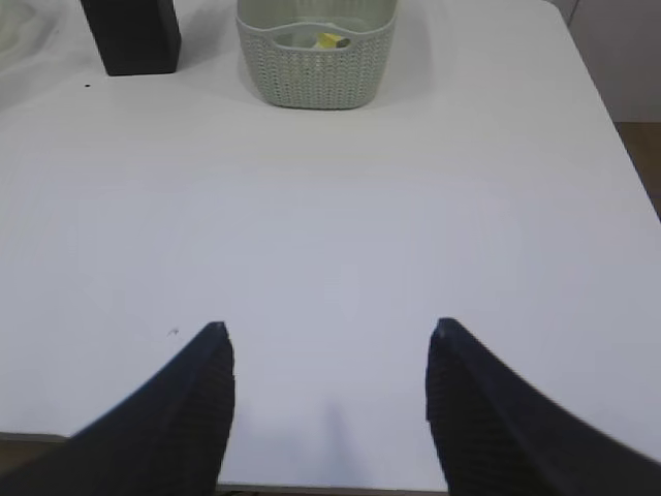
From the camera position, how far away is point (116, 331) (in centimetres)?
36.8

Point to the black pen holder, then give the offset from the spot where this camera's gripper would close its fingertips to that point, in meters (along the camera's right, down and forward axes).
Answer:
(132,35), offset (-0.205, -0.224, 0.405)

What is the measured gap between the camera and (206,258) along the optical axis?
1.334 ft

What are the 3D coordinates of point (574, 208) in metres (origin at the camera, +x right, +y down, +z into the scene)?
(0.209, -0.017, 0.440)

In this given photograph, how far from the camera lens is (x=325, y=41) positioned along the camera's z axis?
1.674ft

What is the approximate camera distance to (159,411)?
80mm

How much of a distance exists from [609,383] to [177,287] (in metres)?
0.314

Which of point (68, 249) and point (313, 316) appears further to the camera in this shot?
point (68, 249)

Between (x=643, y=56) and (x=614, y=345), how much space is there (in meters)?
1.373

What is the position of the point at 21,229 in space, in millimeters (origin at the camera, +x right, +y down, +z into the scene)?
(-259, 1, 425)

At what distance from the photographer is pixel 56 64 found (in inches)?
22.53

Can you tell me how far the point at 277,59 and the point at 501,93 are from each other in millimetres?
240

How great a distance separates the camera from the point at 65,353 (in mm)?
357

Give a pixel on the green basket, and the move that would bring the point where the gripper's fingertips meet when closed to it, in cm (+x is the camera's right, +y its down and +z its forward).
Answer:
[317,57], offset (-1.3, -18.2, 34.3)

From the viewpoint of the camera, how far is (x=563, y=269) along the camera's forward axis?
0.400 m

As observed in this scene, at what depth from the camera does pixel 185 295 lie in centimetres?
38.6

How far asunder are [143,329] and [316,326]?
12.5 cm

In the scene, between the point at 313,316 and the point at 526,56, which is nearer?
the point at 313,316

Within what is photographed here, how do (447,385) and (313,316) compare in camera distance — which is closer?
(447,385)
